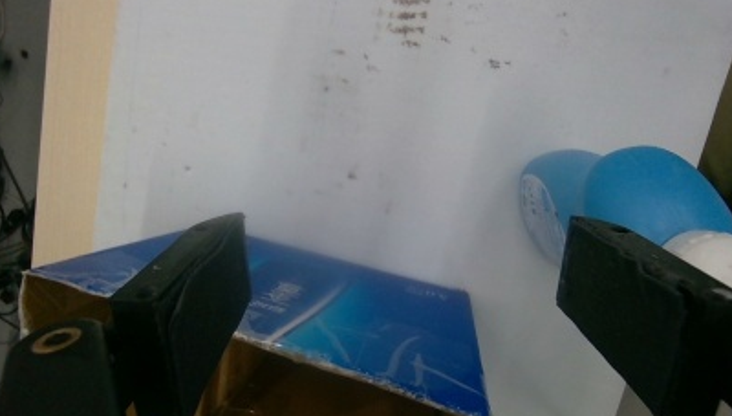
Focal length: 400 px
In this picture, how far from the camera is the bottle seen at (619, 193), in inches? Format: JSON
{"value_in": 6.5}

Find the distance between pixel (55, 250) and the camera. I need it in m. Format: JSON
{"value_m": 0.400}

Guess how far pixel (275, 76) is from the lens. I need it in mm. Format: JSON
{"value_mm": 343}

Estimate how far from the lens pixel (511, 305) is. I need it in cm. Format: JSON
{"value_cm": 33.0}

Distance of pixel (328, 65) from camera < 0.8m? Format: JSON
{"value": true}

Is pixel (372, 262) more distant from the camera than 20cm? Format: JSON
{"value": true}

